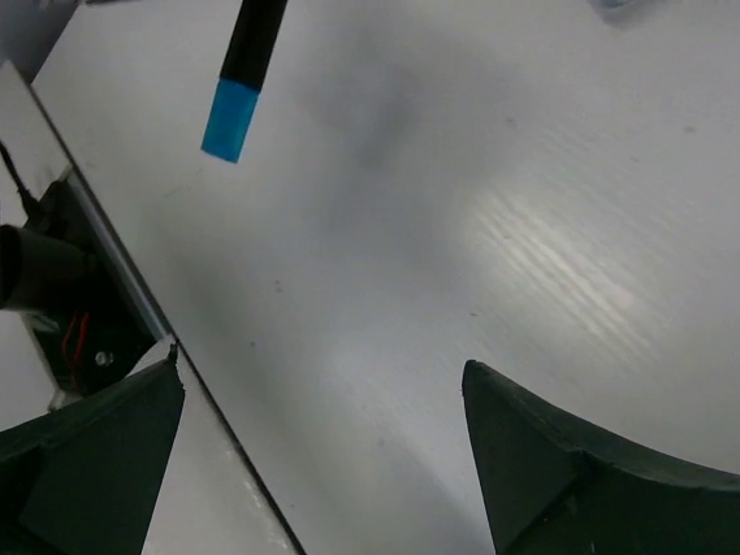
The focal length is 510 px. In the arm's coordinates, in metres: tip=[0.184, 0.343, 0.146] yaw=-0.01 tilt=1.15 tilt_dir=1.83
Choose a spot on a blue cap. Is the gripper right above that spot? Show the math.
Blue cap: at (234, 100)
Spot straight below the gripper: (457, 390)
Offset right in the picture ≈ -0.061 m
Offset up in the picture ≈ 0.121 m
Picture right, in the arm's axes = (cos(yaw), sin(yaw)) = (cos(-0.01), sin(-0.01)) = (1.000, -0.010)
Picture up, in the arm's axes = (-sin(yaw), cos(yaw)) = (0.010, 1.000)
Move = offset right * picture right + offset up * picture up = -0.061 * (1.000, -0.010) + 0.121 * (0.010, 1.000) = (-0.060, 0.122) m
Goal = tip + move = (0.184, 0.343) + (-0.060, 0.122) = (0.124, 0.465) m
Distance to move = sqrt((-0.060)^2 + 0.122^2) = 0.136 m
Lined up (within 0.02 m)? 0.136 >= 0.02, so no
